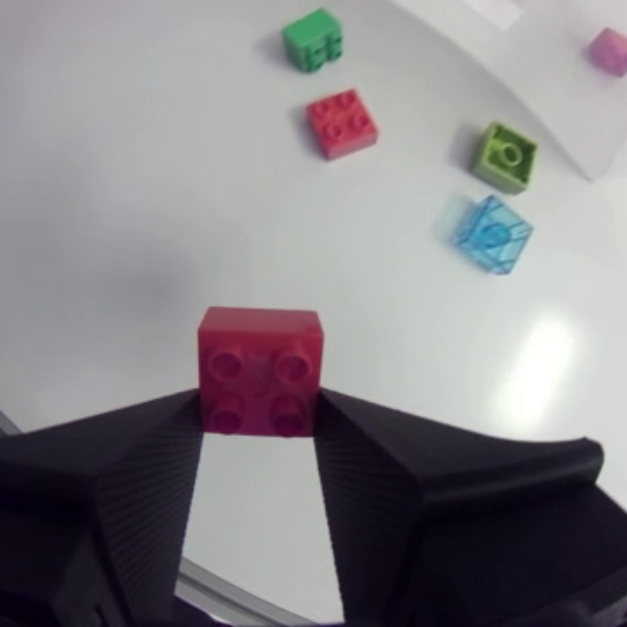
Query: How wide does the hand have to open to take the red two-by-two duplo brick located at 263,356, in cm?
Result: Around 3.0 cm across.
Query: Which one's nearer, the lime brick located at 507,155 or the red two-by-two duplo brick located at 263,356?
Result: The red two-by-two duplo brick is closest.
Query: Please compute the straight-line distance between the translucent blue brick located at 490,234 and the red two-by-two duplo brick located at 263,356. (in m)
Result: My estimate is 0.158 m.
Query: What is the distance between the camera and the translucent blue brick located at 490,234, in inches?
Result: Approximately 7.3 in.
